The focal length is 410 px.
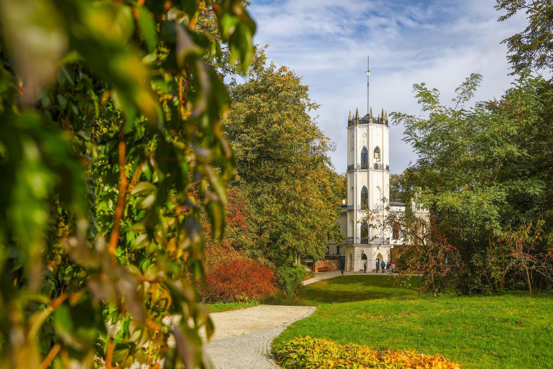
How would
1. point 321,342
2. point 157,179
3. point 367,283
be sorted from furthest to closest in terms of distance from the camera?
point 367,283
point 321,342
point 157,179

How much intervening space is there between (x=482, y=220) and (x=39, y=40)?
1539cm

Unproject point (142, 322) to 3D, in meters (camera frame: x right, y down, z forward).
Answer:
(-0.15, 0.15, 0.46)

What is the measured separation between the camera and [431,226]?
1522 cm

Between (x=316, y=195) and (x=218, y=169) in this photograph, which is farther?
(x=316, y=195)

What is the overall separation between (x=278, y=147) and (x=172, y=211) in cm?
1694

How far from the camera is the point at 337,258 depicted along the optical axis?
158 ft

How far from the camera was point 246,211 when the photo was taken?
1688cm

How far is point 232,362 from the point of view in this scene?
24.2 feet

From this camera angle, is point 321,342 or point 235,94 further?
point 235,94

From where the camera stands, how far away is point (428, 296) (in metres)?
14.7

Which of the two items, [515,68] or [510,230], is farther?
[515,68]

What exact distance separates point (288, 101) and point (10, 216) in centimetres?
1962

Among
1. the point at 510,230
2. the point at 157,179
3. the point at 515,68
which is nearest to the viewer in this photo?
the point at 157,179

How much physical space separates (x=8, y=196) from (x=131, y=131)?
2.46 ft

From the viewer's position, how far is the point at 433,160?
16672mm

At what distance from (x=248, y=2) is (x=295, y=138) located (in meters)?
5.68

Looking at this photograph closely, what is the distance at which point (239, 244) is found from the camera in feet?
53.9

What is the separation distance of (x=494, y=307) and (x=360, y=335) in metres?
4.11

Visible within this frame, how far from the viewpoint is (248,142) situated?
675 inches

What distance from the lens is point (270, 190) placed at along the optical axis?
18.0 meters

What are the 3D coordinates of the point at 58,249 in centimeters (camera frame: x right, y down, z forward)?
(-54, 16, 103)

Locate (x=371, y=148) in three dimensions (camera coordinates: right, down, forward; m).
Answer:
(9.90, -3.74, 43.31)
